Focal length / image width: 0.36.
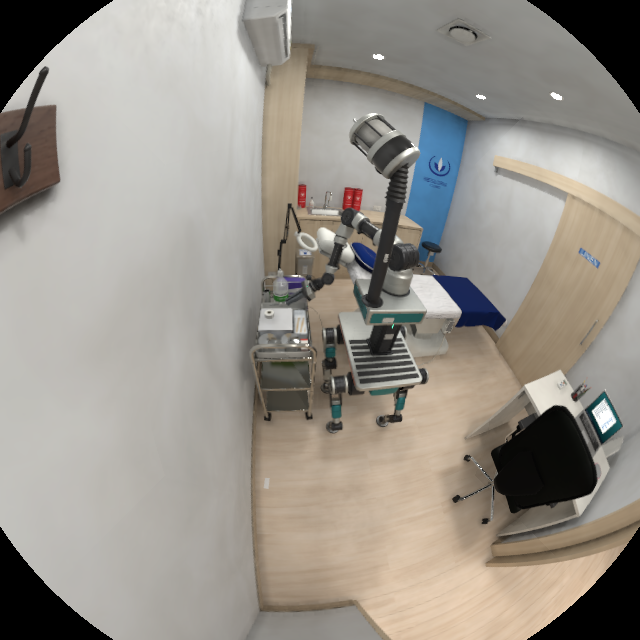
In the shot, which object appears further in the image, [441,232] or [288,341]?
[441,232]

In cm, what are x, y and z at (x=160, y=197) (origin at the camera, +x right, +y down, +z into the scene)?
(-33.6, -25.8, 35.3)

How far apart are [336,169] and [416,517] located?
12.014 ft

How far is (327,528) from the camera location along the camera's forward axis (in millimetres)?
971

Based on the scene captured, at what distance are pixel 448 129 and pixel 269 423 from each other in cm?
421.3

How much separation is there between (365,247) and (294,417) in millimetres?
1356

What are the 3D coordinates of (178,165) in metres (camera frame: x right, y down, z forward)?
(-0.343, -0.375, 0.393)

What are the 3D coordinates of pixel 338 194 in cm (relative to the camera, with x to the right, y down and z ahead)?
(25.5, -172.8, 283.1)

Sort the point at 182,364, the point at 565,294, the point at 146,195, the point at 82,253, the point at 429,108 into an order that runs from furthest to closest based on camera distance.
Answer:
the point at 429,108 → the point at 565,294 → the point at 182,364 → the point at 146,195 → the point at 82,253

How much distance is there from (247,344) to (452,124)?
391.2 centimetres

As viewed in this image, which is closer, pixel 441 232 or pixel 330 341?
pixel 330 341

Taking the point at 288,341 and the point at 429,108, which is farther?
the point at 429,108

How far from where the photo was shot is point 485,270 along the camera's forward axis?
245.4 centimetres

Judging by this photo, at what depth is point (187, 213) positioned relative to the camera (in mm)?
499

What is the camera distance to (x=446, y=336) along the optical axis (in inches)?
92.60

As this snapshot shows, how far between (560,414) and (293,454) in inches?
59.10

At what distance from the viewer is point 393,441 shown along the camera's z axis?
144.8 cm

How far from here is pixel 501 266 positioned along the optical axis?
216.0cm

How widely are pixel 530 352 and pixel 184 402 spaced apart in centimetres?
288.2

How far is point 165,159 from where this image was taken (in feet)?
1.083

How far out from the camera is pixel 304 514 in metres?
1.036

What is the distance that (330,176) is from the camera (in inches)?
104.34

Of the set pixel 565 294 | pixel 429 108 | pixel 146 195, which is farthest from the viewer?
pixel 429 108
